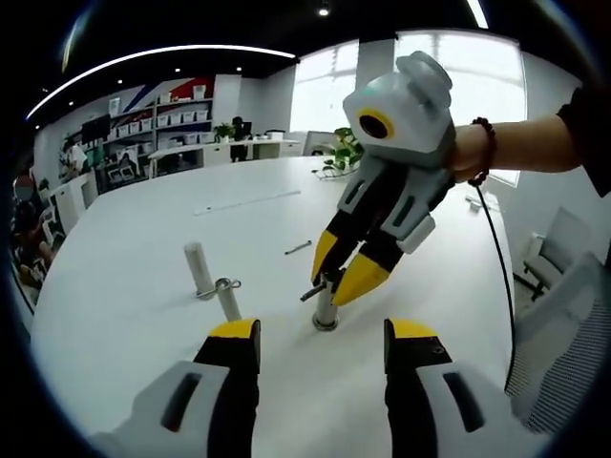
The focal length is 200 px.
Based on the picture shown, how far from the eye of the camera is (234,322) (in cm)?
9.9

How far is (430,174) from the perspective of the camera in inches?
5.13

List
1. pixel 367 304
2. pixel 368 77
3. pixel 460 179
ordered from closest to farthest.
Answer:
pixel 460 179, pixel 367 304, pixel 368 77

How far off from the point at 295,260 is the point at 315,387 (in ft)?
0.59

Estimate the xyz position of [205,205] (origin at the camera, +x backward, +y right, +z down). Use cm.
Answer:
(-43.2, -27.0, -6.5)

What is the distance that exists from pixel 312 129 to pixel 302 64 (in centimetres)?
172.3

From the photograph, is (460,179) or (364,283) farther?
(460,179)

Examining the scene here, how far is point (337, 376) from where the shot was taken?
139 mm

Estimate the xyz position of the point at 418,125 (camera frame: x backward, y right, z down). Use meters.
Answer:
(-0.103, 0.064, -0.068)

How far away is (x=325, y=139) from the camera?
6.754ft

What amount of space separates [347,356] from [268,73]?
6225 mm

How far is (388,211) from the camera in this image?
158 mm

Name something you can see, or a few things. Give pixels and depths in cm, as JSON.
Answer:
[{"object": "fitted cotter pin", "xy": [224, 283], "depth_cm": 14.1}]

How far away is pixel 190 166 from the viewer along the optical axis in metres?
3.19

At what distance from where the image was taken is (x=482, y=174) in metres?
0.14

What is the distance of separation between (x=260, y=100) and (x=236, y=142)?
3100 mm

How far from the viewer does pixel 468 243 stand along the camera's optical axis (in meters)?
0.38

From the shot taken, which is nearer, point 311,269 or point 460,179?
point 460,179
